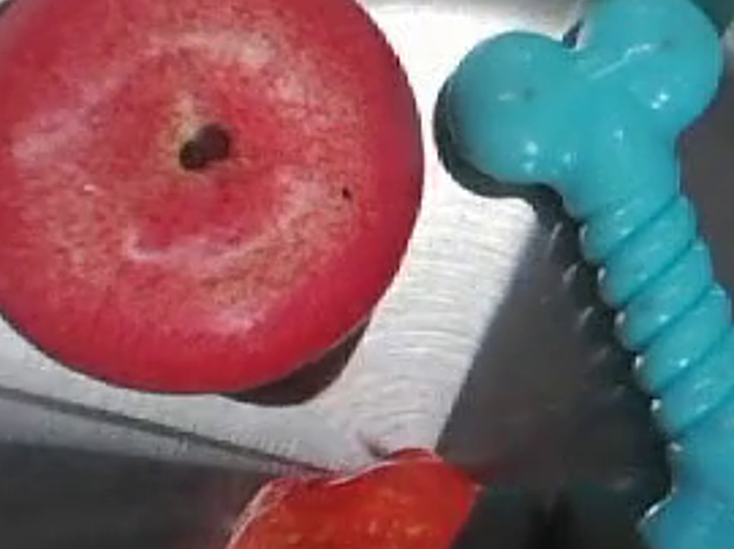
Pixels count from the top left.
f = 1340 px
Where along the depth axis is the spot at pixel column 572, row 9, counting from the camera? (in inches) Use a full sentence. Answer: From the look of it, the spot at pixel column 572, row 9 is 11.1 inches from the camera.
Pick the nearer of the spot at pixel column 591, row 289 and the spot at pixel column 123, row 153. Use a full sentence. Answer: Between the spot at pixel column 591, row 289 and the spot at pixel column 123, row 153, the one more in the foreground is the spot at pixel column 123, row 153.
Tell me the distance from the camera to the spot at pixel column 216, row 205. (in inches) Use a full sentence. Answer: Along the camera's viewing axis, the spot at pixel column 216, row 205 is 8.3 inches out.
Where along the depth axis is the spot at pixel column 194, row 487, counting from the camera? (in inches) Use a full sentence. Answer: In camera coordinates, the spot at pixel column 194, row 487 has a depth of 10.8 inches.
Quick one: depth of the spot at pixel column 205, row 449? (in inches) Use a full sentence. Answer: In camera coordinates, the spot at pixel column 205, row 449 has a depth of 10.8 inches.
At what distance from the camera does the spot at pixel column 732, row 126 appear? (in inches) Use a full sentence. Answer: The spot at pixel column 732, row 126 sits 10.9 inches from the camera.
